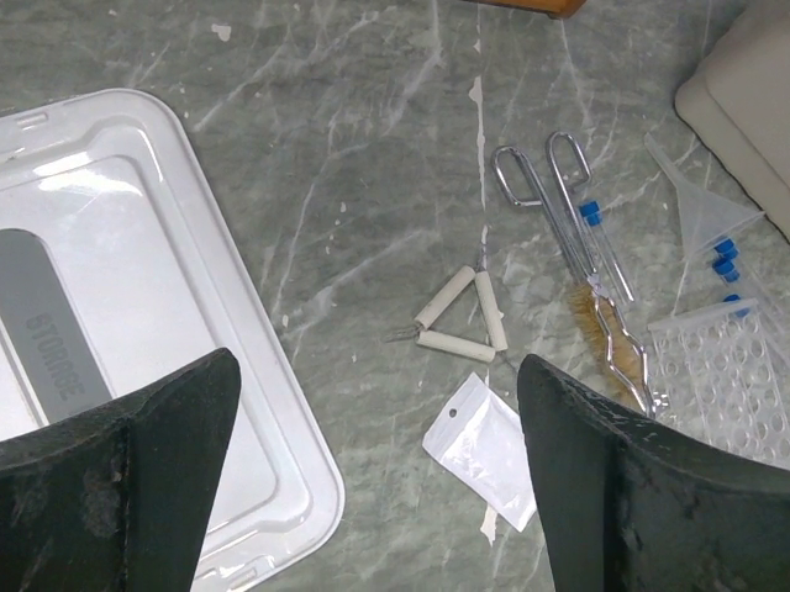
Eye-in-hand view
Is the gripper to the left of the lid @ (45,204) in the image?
no
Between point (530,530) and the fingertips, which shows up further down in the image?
Point (530,530) is further down in the image.
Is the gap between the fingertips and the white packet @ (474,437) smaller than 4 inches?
no
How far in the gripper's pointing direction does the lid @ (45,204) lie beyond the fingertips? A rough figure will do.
Still 14 centimetres.
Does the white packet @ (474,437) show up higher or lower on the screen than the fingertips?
The white packet @ (474,437) is lower in the image.
